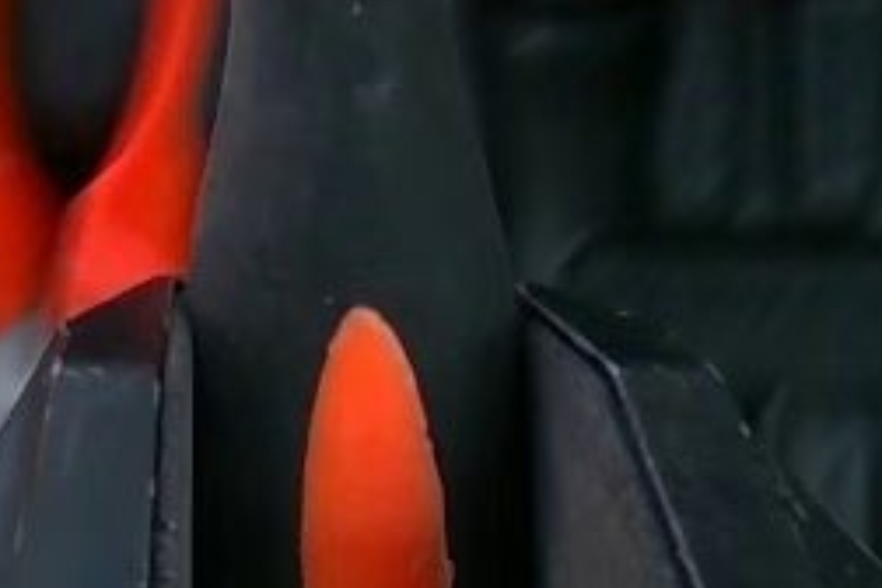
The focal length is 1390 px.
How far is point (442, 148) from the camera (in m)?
0.095
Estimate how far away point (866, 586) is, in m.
0.066
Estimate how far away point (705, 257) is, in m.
0.156
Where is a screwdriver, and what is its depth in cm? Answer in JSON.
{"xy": [355, 425], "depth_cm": 8.6}
